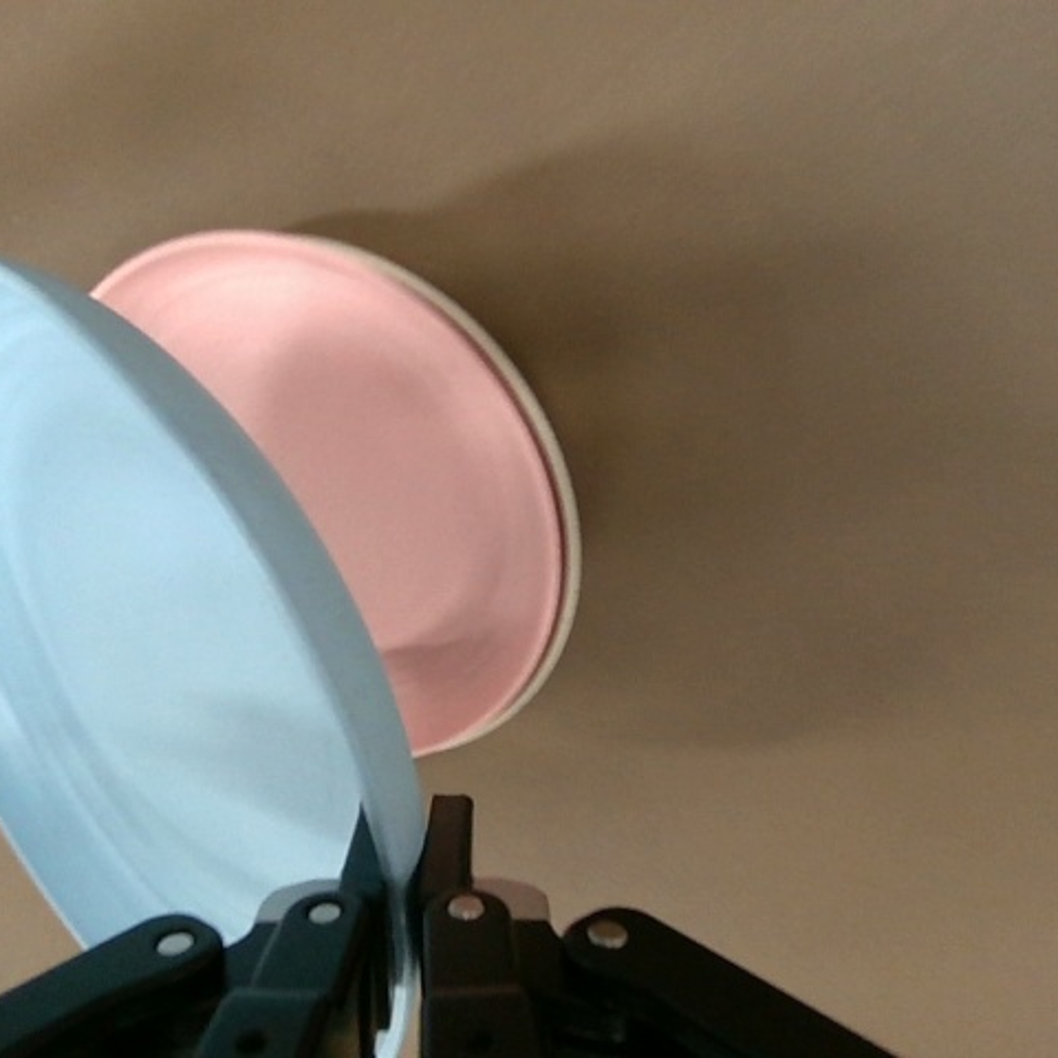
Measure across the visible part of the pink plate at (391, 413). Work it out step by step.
Actual span ≈ 17.0 cm
Opposite edges: (234, 232), (545, 676)
Apparent span = sqrt((545 - 234)^2 + (676 - 232)^2) = 542 px
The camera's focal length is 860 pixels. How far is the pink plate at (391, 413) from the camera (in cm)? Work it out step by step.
Distance from the camera = focal length * actual span / apparent span = 860 * 17.0 / 542 = 27.0 cm
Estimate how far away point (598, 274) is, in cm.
25.6
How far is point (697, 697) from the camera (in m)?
0.30
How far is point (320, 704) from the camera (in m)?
0.18
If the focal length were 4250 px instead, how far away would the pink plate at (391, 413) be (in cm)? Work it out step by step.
Distance from the camera = focal length * actual span / apparent span = 4250 * 17.0 / 542 = 133.3 cm
